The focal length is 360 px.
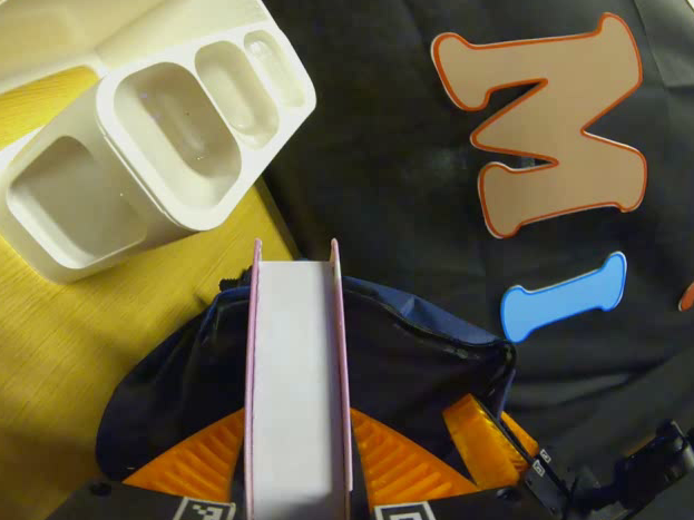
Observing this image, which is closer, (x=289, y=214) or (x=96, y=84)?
(x=96, y=84)

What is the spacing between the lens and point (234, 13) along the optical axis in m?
0.229

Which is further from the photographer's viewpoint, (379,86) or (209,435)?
(379,86)

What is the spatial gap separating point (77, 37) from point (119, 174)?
0.250 m

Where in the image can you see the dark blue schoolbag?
(426, 368)

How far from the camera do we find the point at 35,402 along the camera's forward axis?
13.1 cm

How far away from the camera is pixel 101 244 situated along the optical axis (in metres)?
0.159

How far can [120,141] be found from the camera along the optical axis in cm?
11.1

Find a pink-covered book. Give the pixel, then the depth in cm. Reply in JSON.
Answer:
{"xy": [293, 337], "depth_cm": 12.7}

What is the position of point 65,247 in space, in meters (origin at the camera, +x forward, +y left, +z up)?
(0.153, 0.155, 0.007)

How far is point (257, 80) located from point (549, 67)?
1.143 feet

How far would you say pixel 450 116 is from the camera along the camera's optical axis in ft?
1.318

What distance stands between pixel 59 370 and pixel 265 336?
155 mm

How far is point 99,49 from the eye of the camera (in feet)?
0.724

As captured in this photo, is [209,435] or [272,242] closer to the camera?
[209,435]

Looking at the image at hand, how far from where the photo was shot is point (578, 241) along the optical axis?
1.625 feet

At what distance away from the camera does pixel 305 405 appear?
0.364 feet

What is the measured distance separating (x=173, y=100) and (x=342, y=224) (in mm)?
419

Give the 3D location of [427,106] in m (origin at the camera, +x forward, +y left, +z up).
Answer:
(0.398, -0.104, 0.214)

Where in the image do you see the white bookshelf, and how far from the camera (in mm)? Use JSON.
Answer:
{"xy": [96, 95], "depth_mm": 100}
